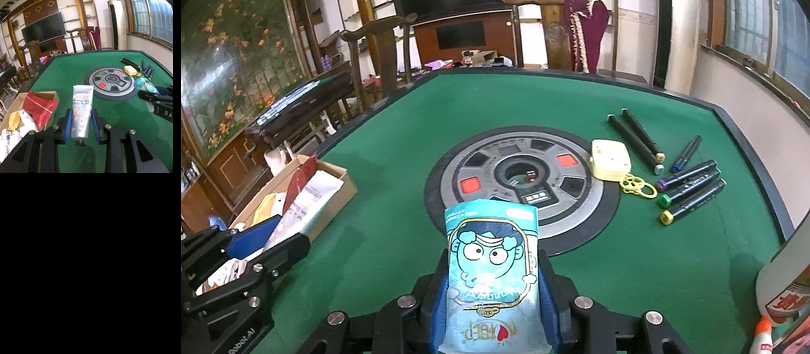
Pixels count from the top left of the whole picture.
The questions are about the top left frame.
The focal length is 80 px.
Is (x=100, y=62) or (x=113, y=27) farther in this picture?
(x=113, y=27)

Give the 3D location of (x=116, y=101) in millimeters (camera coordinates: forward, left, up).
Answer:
(237, -93, -44)

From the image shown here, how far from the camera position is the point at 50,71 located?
0.465 meters

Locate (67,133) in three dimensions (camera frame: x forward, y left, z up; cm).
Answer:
(7.4, 2.0, -5.0)

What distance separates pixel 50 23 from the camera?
1.471 meters

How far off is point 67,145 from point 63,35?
2243 millimetres

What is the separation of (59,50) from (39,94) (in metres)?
2.075

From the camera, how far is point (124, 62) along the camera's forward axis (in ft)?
1.398

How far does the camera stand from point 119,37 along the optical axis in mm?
1544

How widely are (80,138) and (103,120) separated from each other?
40mm

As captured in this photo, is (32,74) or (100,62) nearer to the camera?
(100,62)

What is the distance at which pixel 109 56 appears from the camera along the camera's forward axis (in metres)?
0.525

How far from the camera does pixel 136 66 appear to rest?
0.363 metres

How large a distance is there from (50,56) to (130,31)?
7.066 ft

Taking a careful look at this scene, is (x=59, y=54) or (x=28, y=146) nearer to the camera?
(x=28, y=146)

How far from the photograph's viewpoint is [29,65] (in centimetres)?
205.8

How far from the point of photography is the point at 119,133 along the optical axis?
2.75 inches

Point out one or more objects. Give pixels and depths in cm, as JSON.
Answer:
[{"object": "silver floral hand cream tube", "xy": [82, 106], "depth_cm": 11.9}, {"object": "cardboard box", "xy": [19, 97], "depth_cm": 26.8}, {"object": "red packet", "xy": [39, 107], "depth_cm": 18.3}]
